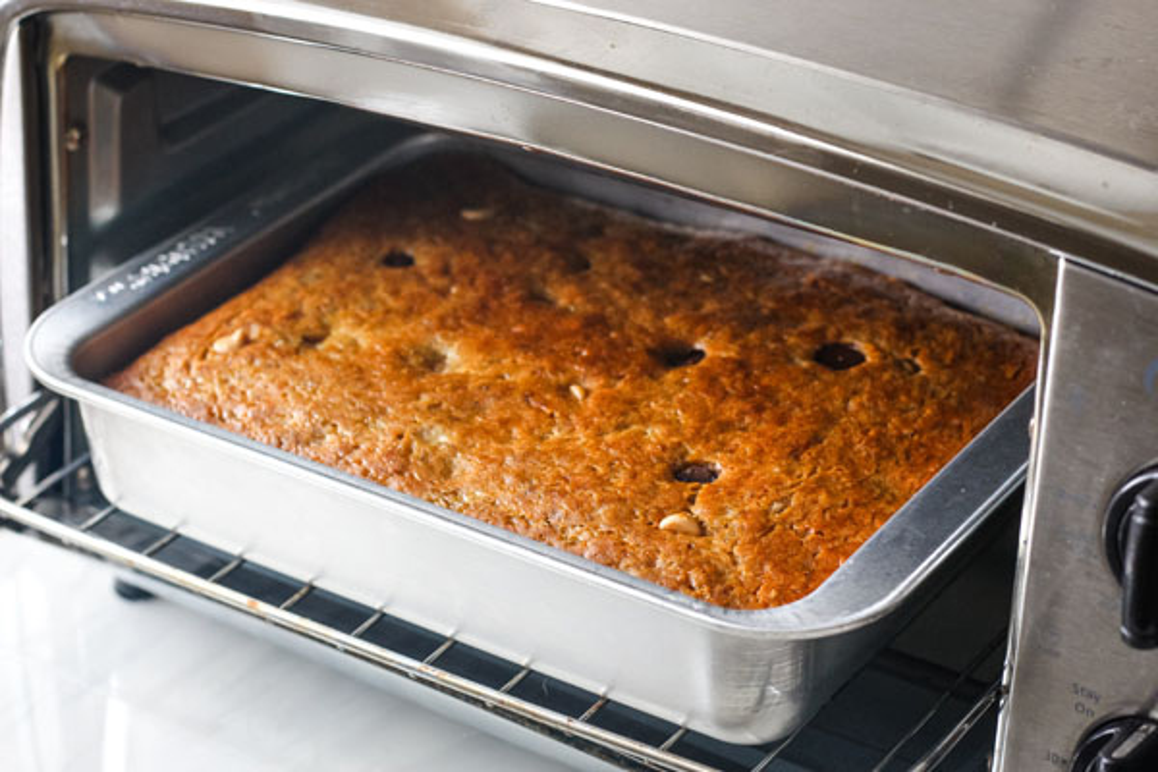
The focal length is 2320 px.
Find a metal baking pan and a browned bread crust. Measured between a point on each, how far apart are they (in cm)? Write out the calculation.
Metal baking pan: at (468, 552), depth ≈ 70.6 cm
Browned bread crust: at (595, 383), depth ≈ 77.1 cm
Offset across the image ≈ 6.5 cm
Depth offset = 77.1 - 70.6 = 6.5 cm
Straight-line distance = sqrt(offset across the image^2 + depth offset^2) = sqrt(6.5^2 + 6.5^2) = 9.2 cm
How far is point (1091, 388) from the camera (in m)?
0.606
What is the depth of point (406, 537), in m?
0.717
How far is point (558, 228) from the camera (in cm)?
86.2
